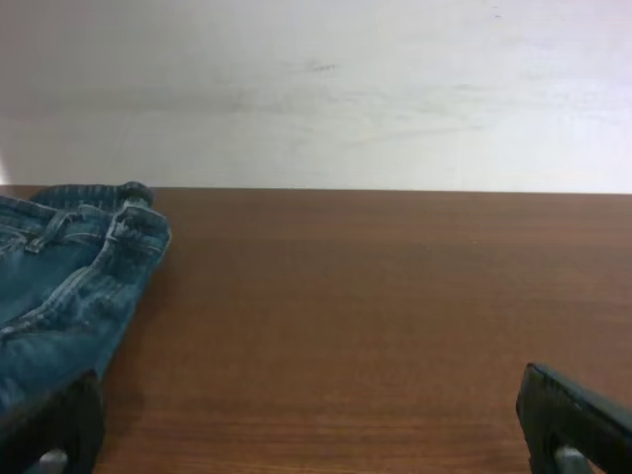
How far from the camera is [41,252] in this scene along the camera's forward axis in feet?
1.313

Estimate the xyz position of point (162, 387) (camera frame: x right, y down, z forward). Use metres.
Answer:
(-0.114, 0.112, 0.316)

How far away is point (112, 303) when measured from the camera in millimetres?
351

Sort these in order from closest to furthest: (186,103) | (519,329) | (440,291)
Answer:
(519,329) < (440,291) < (186,103)

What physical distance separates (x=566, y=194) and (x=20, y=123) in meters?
0.798

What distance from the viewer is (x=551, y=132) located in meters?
0.568

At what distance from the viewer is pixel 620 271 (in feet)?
1.431

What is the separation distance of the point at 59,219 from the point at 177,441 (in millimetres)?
273

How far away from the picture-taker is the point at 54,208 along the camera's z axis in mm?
458

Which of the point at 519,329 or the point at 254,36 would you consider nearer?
the point at 519,329

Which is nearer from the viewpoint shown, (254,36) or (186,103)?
(254,36)

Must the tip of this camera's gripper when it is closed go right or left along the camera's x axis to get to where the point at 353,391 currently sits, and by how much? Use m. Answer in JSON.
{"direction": "right", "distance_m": 0.029}

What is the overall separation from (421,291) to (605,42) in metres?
0.390

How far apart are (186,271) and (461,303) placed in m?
0.278

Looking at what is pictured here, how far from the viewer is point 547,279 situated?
427mm

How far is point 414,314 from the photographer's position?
0.386 m

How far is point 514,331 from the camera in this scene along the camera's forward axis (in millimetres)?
363

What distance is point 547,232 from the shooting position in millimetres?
509

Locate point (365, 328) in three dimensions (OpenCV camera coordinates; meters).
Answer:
(0.043, 0.079, 0.369)

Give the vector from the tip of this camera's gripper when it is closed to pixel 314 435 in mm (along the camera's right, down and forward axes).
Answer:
(0, 97, 185)

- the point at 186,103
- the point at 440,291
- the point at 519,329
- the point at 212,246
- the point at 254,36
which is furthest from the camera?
the point at 186,103

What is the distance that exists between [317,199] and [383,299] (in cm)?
23.8

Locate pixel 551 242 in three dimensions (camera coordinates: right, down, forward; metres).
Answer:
(0.269, 0.007, 0.488)

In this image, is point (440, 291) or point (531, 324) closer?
point (531, 324)

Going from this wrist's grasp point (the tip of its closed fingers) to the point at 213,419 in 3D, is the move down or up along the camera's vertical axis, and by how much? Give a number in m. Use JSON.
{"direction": "down", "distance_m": 0.091}

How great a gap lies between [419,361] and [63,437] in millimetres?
292

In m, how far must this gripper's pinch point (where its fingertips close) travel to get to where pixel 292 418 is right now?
0.217
